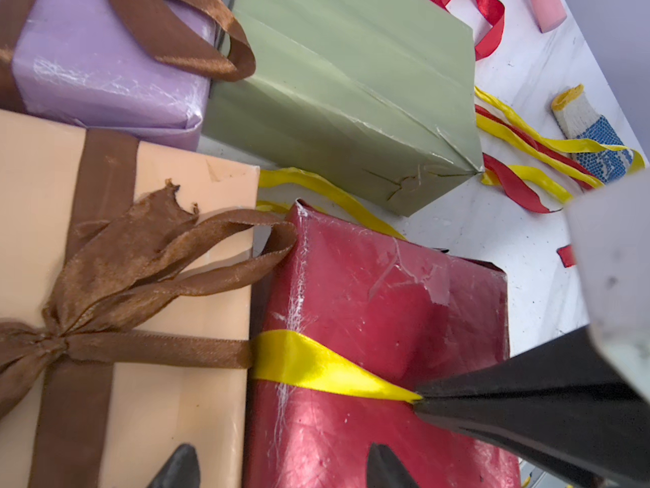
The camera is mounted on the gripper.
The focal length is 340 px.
Before grasping the olive green box near x=355, y=103, what lateral and vertical alignment move is needed? Round it. Use a full sentence.
Centering the claw on the olive green box near x=355, y=103 means moving it 1 inch right and 3 inches up.
From the tips of the fingers, how far is it to the yellow ribbon near x=291, y=360? Round it. Use a full sentence.
The distance separating the yellow ribbon near x=291, y=360 from the fingertips is 2 inches.
How much further along its pointing direction must the tool tip go to reach the level of the olive green box near x=355, y=103? Round it. Use a full sentence.
The forward offset of the olive green box near x=355, y=103 from the gripper's fingertips along the approach axis is 6 inches.
